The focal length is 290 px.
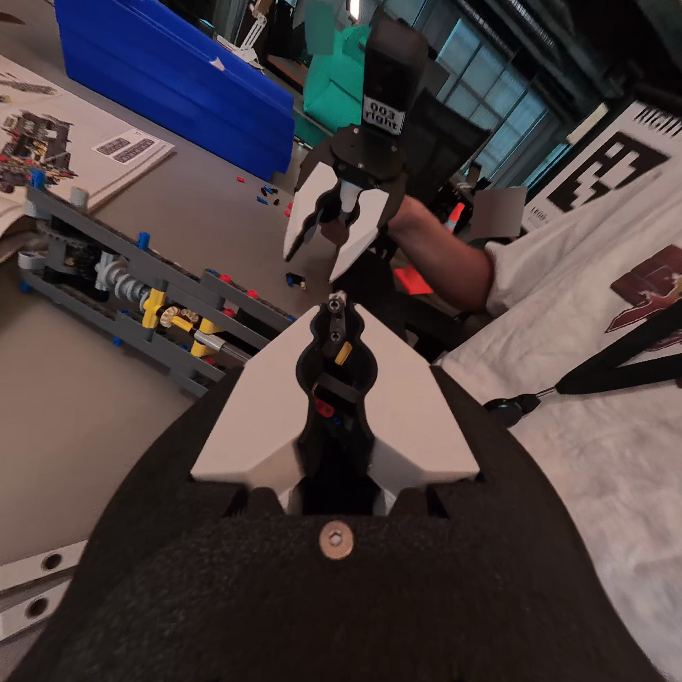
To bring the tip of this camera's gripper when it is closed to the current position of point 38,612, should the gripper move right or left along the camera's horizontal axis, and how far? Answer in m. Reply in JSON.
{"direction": "left", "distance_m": 0.110}

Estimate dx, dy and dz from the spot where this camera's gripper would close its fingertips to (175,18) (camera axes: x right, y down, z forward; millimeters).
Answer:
(-267, -506, 308)

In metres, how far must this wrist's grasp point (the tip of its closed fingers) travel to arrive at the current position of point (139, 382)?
0.130

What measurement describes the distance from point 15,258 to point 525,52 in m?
7.344

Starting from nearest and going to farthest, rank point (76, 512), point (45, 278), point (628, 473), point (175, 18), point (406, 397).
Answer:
point (406, 397) → point (76, 512) → point (45, 278) → point (628, 473) → point (175, 18)

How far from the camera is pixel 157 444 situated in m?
0.069

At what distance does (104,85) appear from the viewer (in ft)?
1.215

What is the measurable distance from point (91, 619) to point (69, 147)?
391mm

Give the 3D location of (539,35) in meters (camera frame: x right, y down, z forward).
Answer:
(2.980, -4.591, 4.298)

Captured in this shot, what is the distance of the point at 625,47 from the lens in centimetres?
370.8

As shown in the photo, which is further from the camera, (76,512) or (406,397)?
(76,512)

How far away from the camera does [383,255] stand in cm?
60.6

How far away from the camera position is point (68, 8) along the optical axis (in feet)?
1.038

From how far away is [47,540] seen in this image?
0.116 meters

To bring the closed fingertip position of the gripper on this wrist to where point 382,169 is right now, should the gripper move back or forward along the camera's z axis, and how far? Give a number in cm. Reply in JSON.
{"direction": "forward", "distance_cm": 11.5}

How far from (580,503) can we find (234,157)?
577 mm

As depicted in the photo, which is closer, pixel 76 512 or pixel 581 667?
pixel 581 667

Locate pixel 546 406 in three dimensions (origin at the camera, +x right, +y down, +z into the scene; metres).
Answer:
(0.177, 0.057, 0.246)

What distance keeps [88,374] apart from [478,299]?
46.0 centimetres

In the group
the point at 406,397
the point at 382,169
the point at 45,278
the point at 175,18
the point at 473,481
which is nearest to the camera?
the point at 473,481

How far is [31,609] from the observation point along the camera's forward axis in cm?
10.3

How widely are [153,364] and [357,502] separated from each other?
6.13 inches

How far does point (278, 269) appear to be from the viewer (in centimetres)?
33.1

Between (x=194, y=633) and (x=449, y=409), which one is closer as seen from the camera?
(x=194, y=633)

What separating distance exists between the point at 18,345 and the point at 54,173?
0.181 metres

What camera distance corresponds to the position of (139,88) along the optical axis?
1.231ft

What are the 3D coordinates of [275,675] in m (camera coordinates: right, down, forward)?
(-0.008, 0.043, 0.037)
